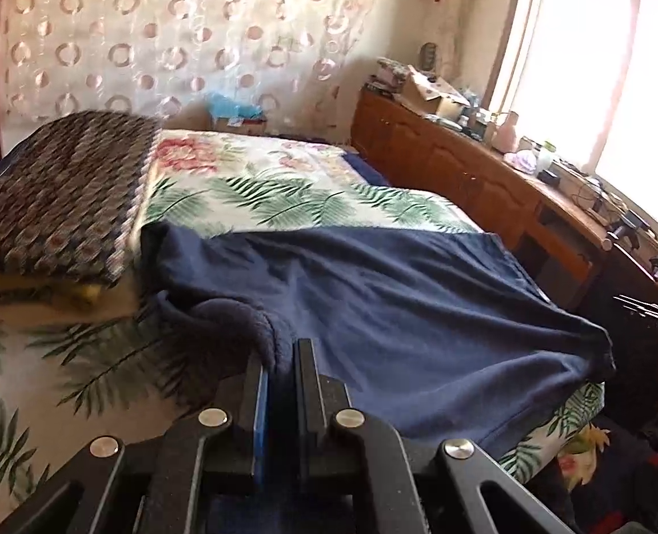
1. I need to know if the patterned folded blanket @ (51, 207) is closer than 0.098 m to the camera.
no
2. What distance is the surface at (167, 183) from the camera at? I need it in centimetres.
about 41.9 cm
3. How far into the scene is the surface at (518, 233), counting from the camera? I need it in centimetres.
about 135.8 cm
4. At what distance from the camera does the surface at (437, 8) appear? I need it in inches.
about 71.7 in
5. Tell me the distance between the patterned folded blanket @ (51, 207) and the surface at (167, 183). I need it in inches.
about 8.8 in
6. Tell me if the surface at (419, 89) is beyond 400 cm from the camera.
no
